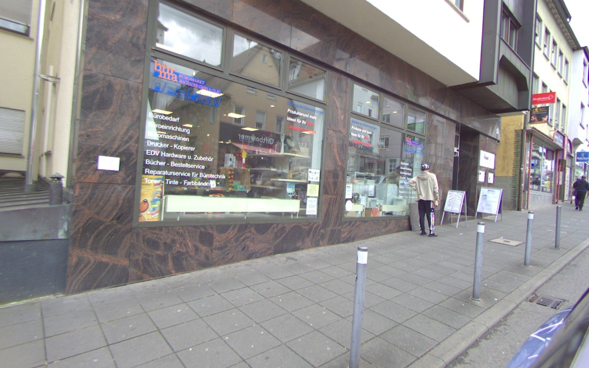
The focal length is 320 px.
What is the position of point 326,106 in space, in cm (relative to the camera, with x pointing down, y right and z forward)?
(-141, 61, 598)

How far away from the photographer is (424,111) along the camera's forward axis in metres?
8.78

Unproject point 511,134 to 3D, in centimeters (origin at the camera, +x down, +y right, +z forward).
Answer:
(-217, 985, 1463)

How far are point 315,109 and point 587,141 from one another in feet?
99.2

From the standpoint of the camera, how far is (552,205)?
55.4 feet

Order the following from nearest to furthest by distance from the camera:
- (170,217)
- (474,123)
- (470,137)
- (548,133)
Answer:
(170,217) < (474,123) < (470,137) < (548,133)

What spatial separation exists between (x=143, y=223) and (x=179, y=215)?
0.56m

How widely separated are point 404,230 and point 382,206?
88 cm

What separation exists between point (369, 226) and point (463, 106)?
5.53m

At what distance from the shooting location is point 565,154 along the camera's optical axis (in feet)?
61.8

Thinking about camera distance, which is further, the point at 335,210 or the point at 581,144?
the point at 581,144

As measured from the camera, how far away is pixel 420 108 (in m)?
8.39

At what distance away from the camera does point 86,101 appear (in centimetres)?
341

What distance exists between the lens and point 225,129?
552 inches

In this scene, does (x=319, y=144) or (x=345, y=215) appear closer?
(x=319, y=144)

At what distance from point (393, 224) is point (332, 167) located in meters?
2.55

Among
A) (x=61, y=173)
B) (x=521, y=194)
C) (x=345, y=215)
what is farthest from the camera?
(x=521, y=194)

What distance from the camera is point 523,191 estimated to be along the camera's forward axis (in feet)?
46.8

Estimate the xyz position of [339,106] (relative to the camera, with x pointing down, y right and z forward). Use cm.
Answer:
(-145, 88, 620)

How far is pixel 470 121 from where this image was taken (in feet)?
33.7

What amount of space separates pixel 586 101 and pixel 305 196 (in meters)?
25.1

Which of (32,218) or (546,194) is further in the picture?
(546,194)

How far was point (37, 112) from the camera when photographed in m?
5.27
